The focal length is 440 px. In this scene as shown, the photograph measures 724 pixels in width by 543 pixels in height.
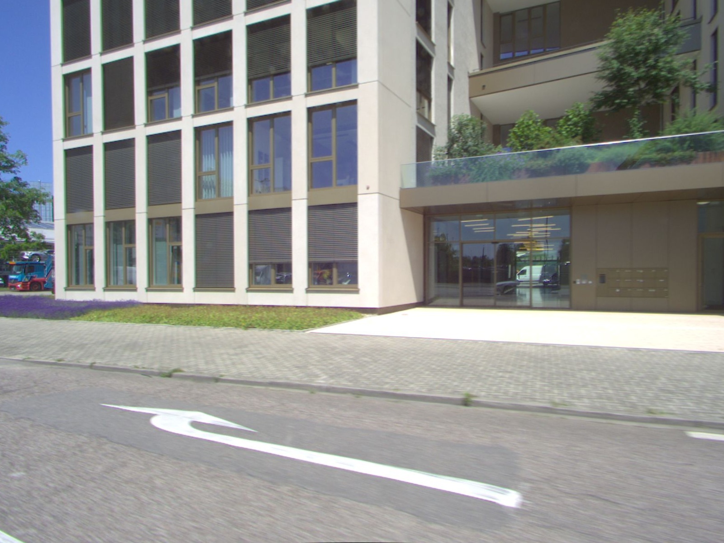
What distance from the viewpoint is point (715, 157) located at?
14284 mm

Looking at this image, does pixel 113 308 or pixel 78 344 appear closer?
pixel 78 344

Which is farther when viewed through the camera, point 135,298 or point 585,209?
point 135,298

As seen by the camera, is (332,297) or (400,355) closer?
(400,355)

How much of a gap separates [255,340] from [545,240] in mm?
12350

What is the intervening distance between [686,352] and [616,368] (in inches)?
100

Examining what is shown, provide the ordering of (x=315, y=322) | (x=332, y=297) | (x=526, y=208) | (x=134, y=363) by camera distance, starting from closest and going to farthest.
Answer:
(x=134, y=363), (x=315, y=322), (x=332, y=297), (x=526, y=208)

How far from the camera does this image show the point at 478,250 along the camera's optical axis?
2719 cm

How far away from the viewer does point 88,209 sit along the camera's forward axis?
21189mm

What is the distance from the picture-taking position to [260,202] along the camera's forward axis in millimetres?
17476

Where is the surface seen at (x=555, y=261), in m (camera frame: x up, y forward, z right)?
(0.37, 17.39, 7.50)

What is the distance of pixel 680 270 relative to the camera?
15712 millimetres

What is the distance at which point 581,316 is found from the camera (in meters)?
14.7

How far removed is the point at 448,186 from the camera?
16358 mm

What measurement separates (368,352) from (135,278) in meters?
16.0

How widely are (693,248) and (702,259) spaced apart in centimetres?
48

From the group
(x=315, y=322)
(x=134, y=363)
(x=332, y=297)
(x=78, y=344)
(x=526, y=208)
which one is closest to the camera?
(x=134, y=363)

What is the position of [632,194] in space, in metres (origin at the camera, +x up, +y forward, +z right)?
(2.65, 16.26, 9.75)

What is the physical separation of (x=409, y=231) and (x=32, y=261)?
4274 cm

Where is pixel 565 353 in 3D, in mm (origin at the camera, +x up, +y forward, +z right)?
(-1515, 8594, 3911)

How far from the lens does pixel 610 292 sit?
649 inches

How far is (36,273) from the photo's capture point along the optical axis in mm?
43568

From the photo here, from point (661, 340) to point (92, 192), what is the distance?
23.2 meters
